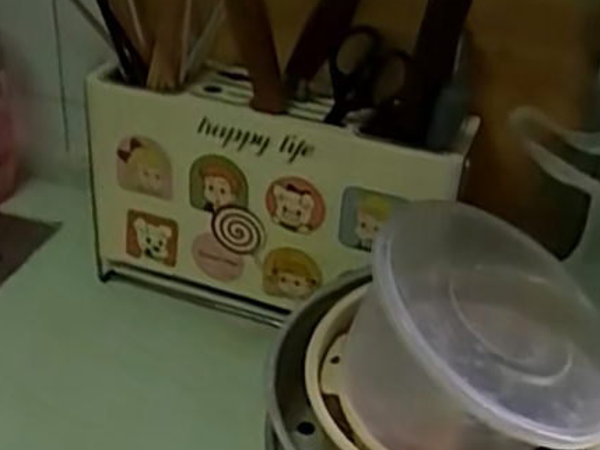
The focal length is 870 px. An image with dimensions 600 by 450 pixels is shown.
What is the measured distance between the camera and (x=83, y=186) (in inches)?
39.64

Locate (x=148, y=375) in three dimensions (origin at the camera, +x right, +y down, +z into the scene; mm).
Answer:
(-170, 169, 981)

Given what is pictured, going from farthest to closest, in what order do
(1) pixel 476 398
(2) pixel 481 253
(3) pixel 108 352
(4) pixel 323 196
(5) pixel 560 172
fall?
(3) pixel 108 352 > (4) pixel 323 196 > (5) pixel 560 172 > (2) pixel 481 253 > (1) pixel 476 398

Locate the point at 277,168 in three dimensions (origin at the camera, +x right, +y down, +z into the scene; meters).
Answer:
(-0.019, -0.048, 0.739)

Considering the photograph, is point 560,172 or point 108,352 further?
point 108,352

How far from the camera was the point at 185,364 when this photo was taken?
948 millimetres

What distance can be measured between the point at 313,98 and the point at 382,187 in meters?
0.10

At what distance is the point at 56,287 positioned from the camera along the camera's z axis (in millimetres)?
1020

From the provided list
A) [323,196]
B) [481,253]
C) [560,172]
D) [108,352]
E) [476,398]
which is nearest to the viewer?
[476,398]

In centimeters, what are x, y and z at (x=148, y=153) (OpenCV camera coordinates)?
(-13.5, -6.5, 77.8)

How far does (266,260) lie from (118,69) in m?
0.22

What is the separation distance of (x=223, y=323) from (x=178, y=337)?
0.08m

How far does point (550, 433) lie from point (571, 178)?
0.910 ft

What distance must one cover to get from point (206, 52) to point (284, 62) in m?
0.10

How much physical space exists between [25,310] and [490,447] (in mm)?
692

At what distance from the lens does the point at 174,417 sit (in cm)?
97.4

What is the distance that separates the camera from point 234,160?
749 mm

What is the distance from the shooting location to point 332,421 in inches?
20.49

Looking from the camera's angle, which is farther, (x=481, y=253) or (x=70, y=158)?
(x=70, y=158)

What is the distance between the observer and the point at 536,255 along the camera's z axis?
57.7 cm

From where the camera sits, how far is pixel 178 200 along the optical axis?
797mm

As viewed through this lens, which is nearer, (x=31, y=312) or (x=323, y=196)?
(x=323, y=196)

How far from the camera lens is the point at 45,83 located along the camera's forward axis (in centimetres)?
98.9
